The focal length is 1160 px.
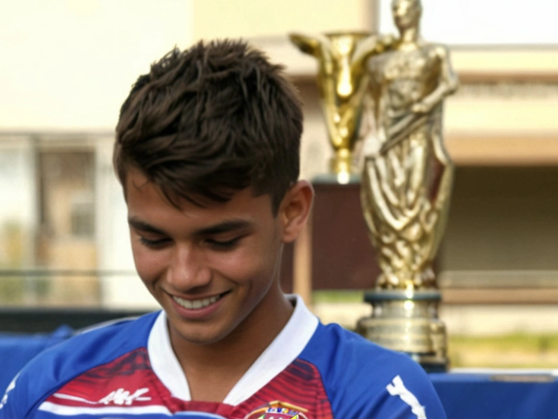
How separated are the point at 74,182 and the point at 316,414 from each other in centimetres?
1280

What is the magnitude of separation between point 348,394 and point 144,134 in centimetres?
49

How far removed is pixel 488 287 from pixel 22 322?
10691 mm

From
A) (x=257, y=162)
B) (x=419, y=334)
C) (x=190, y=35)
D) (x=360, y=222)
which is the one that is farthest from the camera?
(x=190, y=35)

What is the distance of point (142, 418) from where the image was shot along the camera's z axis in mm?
1782

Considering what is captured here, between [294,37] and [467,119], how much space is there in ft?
34.7

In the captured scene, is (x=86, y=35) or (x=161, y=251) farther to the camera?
(x=86, y=35)

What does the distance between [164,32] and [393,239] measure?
36.4 ft

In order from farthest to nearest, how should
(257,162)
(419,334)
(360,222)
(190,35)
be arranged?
(190,35) → (360,222) → (419,334) → (257,162)

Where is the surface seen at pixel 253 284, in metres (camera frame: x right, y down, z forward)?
(-0.04, 0.11, 1.71)

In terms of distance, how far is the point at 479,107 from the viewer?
13.8 metres

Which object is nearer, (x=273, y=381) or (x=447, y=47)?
(x=273, y=381)

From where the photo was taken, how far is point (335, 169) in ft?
11.4

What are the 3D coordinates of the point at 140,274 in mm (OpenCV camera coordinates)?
(-208, 97, 1733)

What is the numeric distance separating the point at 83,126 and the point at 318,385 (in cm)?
1266

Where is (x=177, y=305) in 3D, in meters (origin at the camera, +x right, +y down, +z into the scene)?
(-0.15, 0.14, 1.70)

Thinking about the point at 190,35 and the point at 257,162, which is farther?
the point at 190,35

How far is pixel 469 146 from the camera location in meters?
13.8

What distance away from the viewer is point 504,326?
47.4 feet

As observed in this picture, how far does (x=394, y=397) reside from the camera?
1681mm

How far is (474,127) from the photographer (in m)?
13.8

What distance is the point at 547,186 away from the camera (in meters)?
15.5

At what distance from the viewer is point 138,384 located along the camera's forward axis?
1.83 meters
